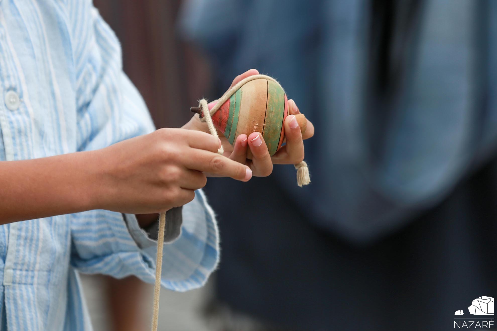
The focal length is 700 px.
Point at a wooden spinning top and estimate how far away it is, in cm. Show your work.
Location: (254, 111)
Edges: (190, 108), (304, 116)
Size in the image = sqrt((304 - 190)^2 + (116 - 108)^2) = 114 px
Physical size ≈ 8.0 cm
Depth = focal length * physical size / size in the image = 700 * 8.0 / 114 = 49.1 cm
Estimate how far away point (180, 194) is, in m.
0.440
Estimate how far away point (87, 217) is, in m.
0.562
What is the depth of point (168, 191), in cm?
43.5
